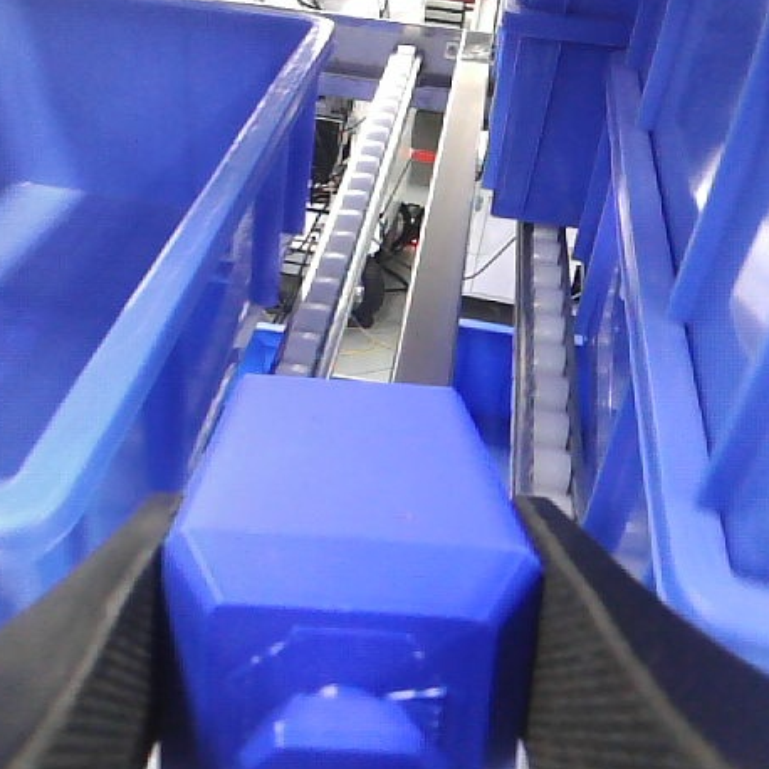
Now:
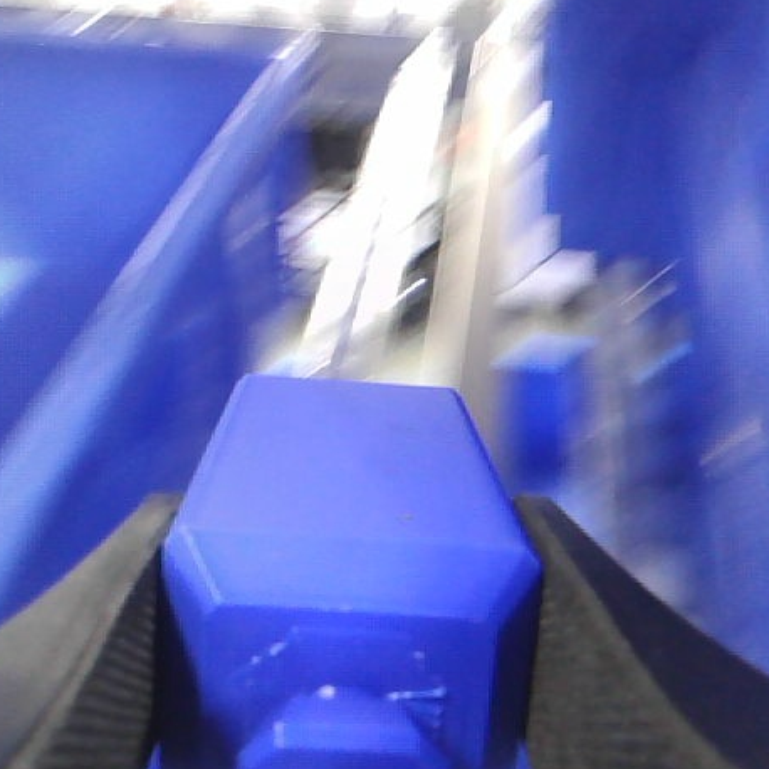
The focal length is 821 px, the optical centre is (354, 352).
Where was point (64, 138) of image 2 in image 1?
[124, 89]
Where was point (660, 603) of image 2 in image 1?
on the gripper
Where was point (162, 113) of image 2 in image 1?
[207, 73]
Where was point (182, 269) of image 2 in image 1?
[263, 152]
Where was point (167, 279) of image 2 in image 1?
[254, 157]
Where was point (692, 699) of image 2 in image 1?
on the gripper
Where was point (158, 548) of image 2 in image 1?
on the gripper
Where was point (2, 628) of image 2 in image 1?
on the gripper
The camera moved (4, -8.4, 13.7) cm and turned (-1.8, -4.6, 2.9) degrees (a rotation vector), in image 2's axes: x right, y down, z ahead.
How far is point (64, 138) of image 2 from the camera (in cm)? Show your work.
Same point in image 1: (124, 89)
Lens distortion: small
Corrected for the turn = (124, 89) rotated by (1.8, 4.6, -2.9) degrees = (178, 76)
Parallax in x = 178 - 64 = 114 px
Pixels from centre = 178 - 354 = -176 px
Depth = (focal length * move right - pixels from centre * move ahead) / parallax = (821 * 4 - (-176) * 13.7) / 114 = (3284 - (-2411.2)) / 114 = 5695.2 / 114 = 50.0 cm
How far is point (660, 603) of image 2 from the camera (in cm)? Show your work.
Same point in image 1: it moves with the camera, so can't triangulate
Depth: about 8.8 cm
